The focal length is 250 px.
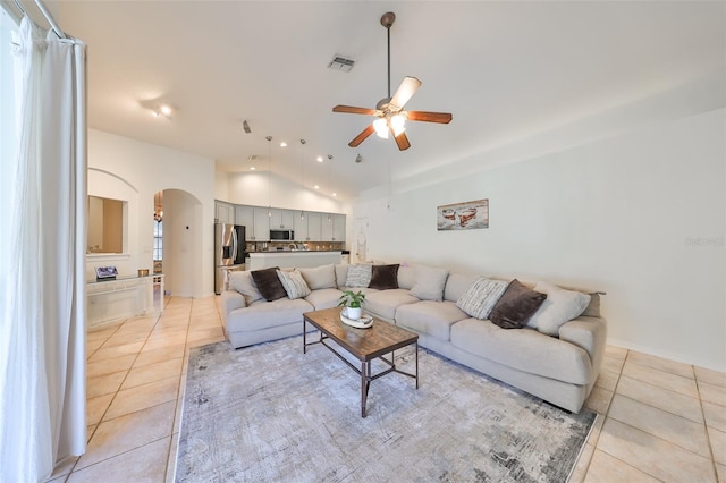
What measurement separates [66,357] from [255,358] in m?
1.48

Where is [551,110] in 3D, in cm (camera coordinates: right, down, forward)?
(235, -163, 311)

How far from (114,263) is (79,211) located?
361 cm

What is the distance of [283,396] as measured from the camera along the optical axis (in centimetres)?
198

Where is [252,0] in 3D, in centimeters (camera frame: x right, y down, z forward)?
(-89, -195, 202)

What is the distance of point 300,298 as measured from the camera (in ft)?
11.2

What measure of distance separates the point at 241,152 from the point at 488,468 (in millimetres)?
6033

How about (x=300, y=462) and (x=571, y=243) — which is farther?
(x=571, y=243)

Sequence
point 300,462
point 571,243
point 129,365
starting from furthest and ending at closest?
point 571,243, point 129,365, point 300,462

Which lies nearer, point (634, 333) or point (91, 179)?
point (634, 333)

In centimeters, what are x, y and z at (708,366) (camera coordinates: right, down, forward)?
(332, 121, 240)

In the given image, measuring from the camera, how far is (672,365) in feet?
8.11

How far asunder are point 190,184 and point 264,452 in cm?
520

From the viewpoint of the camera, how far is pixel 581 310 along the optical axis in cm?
207

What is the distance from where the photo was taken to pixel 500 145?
395cm

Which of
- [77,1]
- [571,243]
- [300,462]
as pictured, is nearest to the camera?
[300,462]

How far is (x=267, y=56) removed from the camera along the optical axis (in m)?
2.63

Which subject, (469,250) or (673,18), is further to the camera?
(469,250)

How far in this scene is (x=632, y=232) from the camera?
9.07ft

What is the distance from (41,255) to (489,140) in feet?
15.5

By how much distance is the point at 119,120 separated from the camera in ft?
11.9

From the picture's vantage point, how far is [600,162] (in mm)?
2949

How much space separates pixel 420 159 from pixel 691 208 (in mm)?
3492
